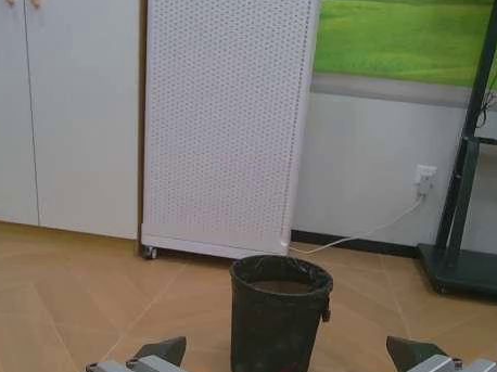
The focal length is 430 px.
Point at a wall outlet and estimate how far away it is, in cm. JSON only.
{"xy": [423, 181], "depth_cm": 187.7}
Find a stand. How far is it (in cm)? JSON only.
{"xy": [453, 268], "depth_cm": 167.4}
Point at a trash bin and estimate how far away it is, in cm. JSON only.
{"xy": [281, 324], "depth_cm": 89.4}
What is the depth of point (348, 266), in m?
1.82
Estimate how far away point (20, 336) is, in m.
1.07
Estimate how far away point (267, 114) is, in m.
1.43
